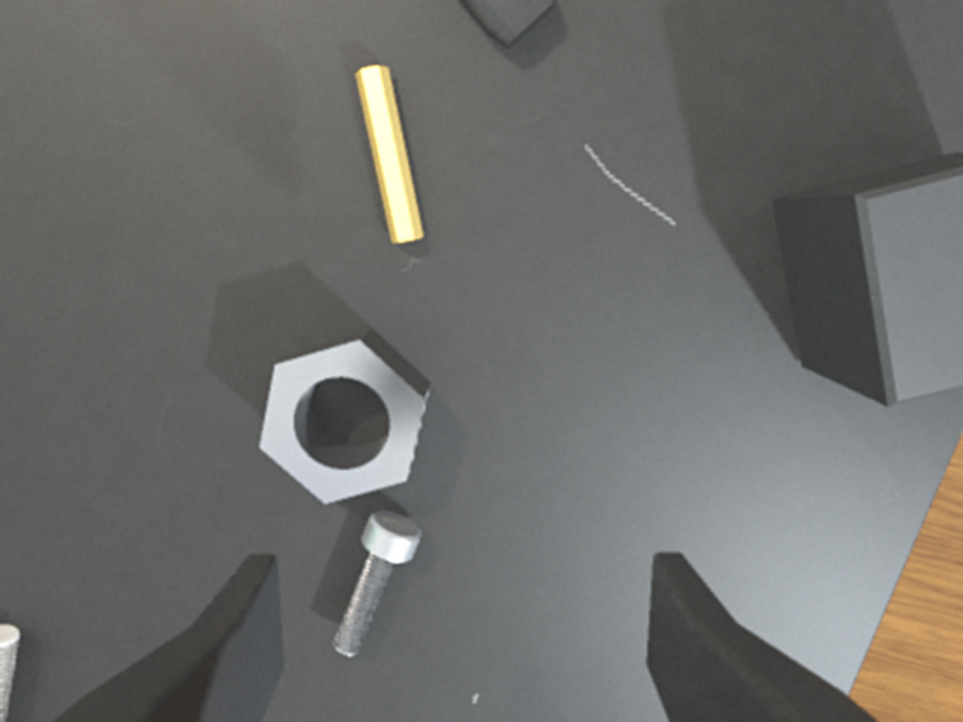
<question>how far to the nut from the fingertips
[centimeters] Roughly is fine.</question>
<answer>about 9 cm</answer>
<question>how far to the bolt at pixel (386, 548) from the fingertips
[centimeters] Roughly is fine.</question>
<answer>about 8 cm</answer>
<question>how far to the driver bit from the fingertips
[centimeters] Roughly is fine.</question>
<answer>about 12 cm</answer>
<question>how far to point (328, 81) from the fingertips
[centimeters] Roughly is fine.</question>
<answer>about 14 cm</answer>
<question>how far to point (572, 125) from the fingertips
[centimeters] Roughly is fine.</question>
<answer>about 13 cm</answer>
<question>how far to point (773, 448) from the fingertips
[centimeters] Roughly is fine.</question>
<answer>about 12 cm</answer>
